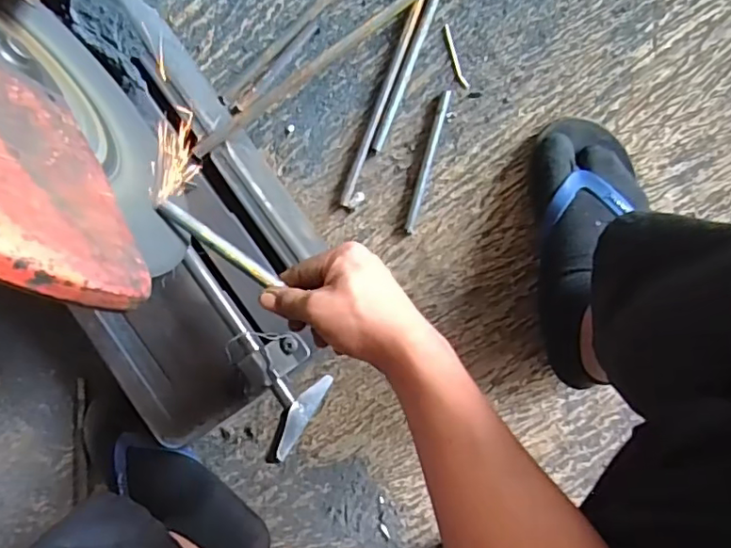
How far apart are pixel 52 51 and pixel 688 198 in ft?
1.946

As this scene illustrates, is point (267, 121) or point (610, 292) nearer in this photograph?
point (610, 292)

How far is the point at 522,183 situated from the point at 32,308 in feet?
1.927

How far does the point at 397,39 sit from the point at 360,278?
0.345 metres

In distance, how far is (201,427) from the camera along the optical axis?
598mm

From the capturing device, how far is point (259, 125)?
640 mm

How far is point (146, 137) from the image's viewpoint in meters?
0.487

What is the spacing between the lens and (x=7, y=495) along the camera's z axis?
0.714m

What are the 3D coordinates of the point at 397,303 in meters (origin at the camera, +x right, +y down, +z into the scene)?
(0.021, 0.019, 0.372)

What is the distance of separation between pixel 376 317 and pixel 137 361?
1.180ft

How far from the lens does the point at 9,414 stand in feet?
2.319

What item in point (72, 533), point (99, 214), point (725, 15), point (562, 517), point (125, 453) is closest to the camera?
point (562, 517)

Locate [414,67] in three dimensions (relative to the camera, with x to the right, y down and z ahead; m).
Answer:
(0.053, -0.221, 0.606)

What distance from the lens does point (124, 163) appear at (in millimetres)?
427

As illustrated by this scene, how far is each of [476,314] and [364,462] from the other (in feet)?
0.687

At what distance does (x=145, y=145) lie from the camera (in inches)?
18.52

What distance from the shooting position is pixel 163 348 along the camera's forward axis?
1.974ft

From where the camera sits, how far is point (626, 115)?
579 millimetres

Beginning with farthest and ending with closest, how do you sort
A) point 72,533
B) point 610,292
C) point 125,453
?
point 125,453 → point 72,533 → point 610,292

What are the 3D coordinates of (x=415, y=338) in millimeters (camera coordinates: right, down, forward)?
(31, 40, 349)

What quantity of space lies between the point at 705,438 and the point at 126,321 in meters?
0.547

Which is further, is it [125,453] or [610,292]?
[125,453]
